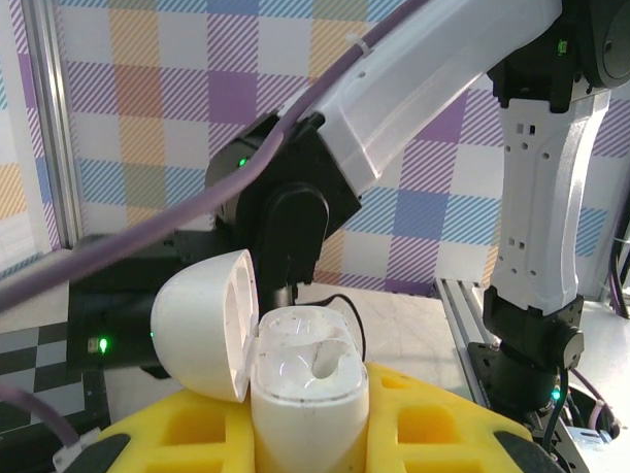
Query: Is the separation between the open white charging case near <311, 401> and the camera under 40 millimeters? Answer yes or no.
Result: no
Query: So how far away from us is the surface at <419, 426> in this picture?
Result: 3.0 inches
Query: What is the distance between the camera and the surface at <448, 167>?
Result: 27.7 inches
